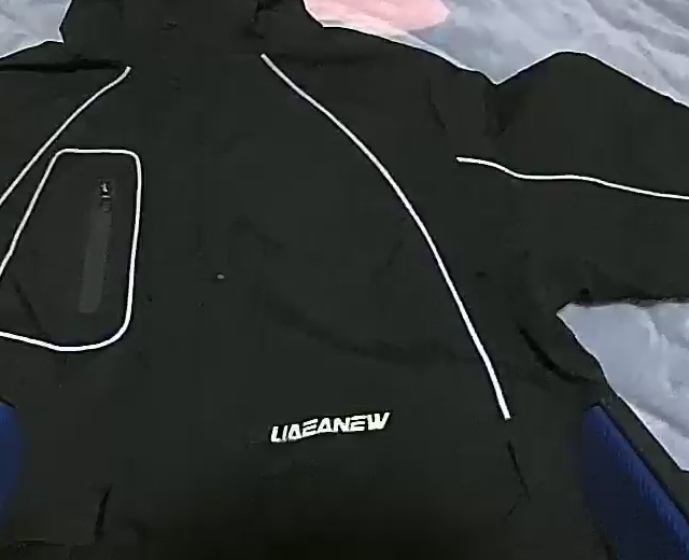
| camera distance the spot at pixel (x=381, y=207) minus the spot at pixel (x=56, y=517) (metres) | 0.133 |
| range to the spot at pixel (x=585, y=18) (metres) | 0.622 |
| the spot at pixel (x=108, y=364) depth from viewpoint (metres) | 0.388 |
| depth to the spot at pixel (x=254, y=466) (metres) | 0.371 |
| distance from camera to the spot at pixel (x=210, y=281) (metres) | 0.428 |
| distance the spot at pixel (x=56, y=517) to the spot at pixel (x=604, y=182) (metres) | 0.444 |
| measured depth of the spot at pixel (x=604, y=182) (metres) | 0.483 |
